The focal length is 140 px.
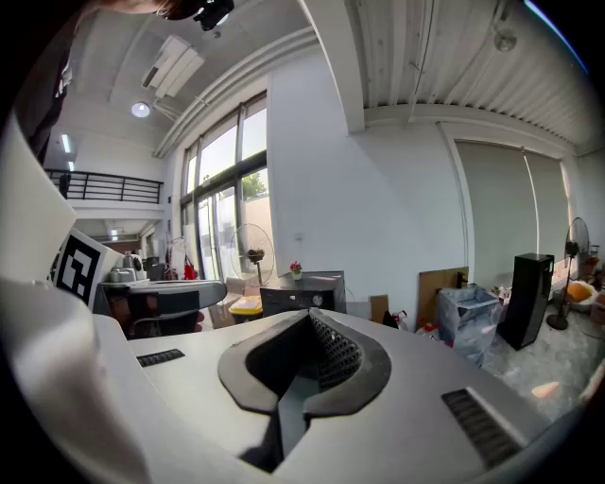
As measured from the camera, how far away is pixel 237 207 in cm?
251.9

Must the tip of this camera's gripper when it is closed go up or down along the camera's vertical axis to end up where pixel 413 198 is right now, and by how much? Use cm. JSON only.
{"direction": "up", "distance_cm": 50.9}

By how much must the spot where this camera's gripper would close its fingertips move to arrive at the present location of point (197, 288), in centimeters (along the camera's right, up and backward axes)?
(-9.5, 0.9, -0.2)

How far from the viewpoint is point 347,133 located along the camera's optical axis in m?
1.478

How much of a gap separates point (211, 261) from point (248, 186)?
6.319ft

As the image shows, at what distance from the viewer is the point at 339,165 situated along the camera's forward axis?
60.66 inches

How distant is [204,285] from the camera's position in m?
0.115

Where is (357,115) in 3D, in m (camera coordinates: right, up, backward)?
(0.511, 1.298, -1.157)

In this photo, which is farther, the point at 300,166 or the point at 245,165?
the point at 245,165

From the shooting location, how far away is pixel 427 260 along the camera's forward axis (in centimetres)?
125.6

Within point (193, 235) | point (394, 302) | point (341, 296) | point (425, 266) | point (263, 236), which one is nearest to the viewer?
point (341, 296)

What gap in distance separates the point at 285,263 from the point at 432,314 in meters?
1.885

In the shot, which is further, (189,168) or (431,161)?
(189,168)

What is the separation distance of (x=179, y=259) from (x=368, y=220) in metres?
3.934

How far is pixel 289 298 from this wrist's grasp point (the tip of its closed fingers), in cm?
93.2

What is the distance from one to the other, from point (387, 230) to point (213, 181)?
3459 mm

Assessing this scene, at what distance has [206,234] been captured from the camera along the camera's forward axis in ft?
9.769

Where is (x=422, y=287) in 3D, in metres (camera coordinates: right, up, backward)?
(1.218, -0.501, -1.260)

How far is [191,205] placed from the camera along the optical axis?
126.49 inches

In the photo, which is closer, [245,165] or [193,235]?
[245,165]

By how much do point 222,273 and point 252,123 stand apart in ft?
10.794

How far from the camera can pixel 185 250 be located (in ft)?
9.290

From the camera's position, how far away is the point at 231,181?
2.574m

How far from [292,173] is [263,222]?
3.228 ft

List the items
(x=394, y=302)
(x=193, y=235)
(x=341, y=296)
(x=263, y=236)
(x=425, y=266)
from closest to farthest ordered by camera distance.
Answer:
1. (x=341, y=296)
2. (x=425, y=266)
3. (x=394, y=302)
4. (x=263, y=236)
5. (x=193, y=235)

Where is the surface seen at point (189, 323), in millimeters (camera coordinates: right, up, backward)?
(-125, -87, -113)

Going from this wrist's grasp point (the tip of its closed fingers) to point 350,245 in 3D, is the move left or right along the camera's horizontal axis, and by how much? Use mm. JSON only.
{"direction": "right", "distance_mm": 472}
